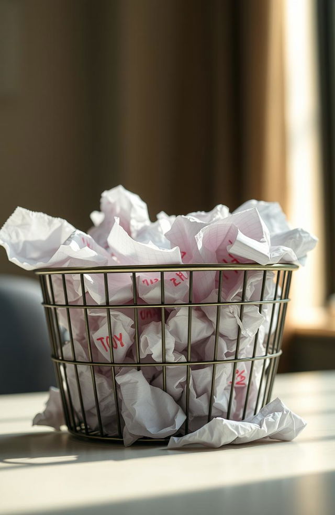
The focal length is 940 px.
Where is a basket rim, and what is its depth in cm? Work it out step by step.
Pixel: (165, 269)
Edges: (35, 271), (297, 265)
Size in the image = sqrt((297 - 35)**2 + (271 - 265)**2) = 262 px
Actual size ~ 25.5 cm
Depth = focal length * actual size / size in the image = 940 * 25.5 / 262 = 91.5 cm
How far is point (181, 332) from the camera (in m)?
0.940
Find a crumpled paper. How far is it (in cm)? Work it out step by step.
Pixel: (246, 428)
Edges: (168, 443), (301, 418)
Size in the image = sqrt((301 - 168)**2 + (443 - 418)**2) = 135 px
Actual size ~ 13.7 cm
Depth = focal length * actual size / size in the image = 940 * 13.7 / 135 = 95.4 cm
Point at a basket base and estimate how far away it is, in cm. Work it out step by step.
Pixel: (115, 438)
Edges: (68, 432), (180, 435)
Size in the image = sqrt((180 - 68)**2 + (435 - 432)**2) = 112 px
Actual size ~ 11.7 cm
Depth = focal length * actual size / size in the image = 940 * 11.7 / 112 = 98.2 cm
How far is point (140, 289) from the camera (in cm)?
94.1
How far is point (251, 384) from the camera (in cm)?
100.7
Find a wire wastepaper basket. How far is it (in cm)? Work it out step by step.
Pixel: (163, 343)
Edges: (52, 355), (282, 328)
Size in the image = sqrt((282 - 52)**2 + (355 - 328)**2) = 232 px
Actual size ~ 23.7 cm
Depth = focal length * actual size / size in the image = 940 * 23.7 / 232 = 96.0 cm
